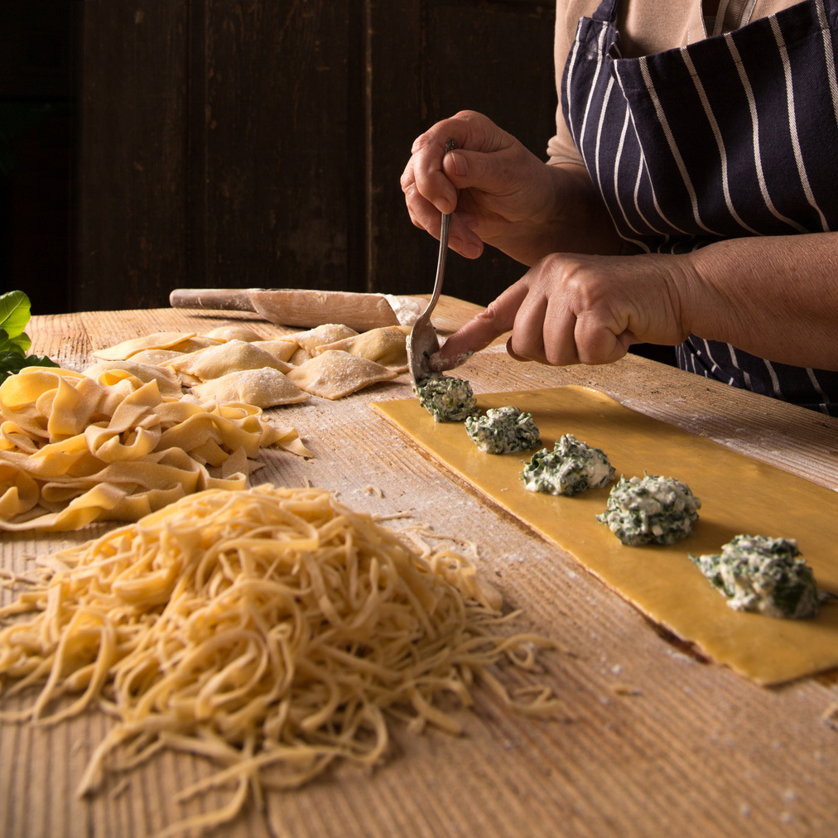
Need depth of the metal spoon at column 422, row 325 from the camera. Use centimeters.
81.8 centimeters.
